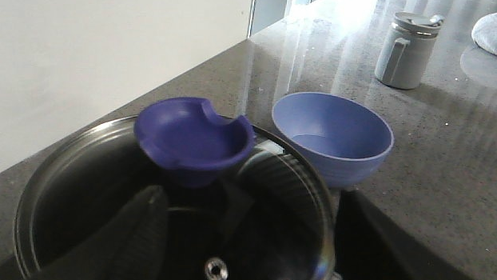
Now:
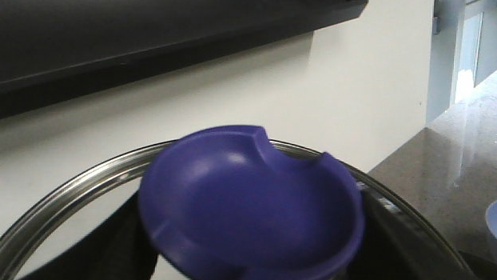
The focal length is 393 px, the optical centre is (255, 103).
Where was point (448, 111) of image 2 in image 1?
[270, 27]
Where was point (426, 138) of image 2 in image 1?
[244, 48]
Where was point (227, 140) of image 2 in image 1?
moved
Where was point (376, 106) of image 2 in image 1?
[192, 2]
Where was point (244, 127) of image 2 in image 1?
moved
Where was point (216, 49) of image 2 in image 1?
out of view
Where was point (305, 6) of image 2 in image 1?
out of view
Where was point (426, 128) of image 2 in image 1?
[247, 39]
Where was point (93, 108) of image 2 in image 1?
out of view
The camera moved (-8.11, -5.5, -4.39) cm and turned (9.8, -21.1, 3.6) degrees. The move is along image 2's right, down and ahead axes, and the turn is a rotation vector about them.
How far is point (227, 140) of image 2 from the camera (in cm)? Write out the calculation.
In image 1: it moved, so can't triangulate
Depth ≈ 12.9 cm
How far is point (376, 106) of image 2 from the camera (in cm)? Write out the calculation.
In image 1: (192, 2)
Lens distortion: small
With the camera's turn undone = (192, 2) rotated by (-9.8, 21.1, -3.6) degrees = (334, 71)
Shift in x = 334 - 376 = -42 px
Pixels from centre = 334 - 255 = 79 px
Depth = (focal length × move right - pixels from centre × move ahead) / shift = (393 × (-8.11) - 79 × (-4.39)) / (-42) = (-3187.23 - (-346.81)) / (-42) = -2840.42 / (-42) = 67.6 cm
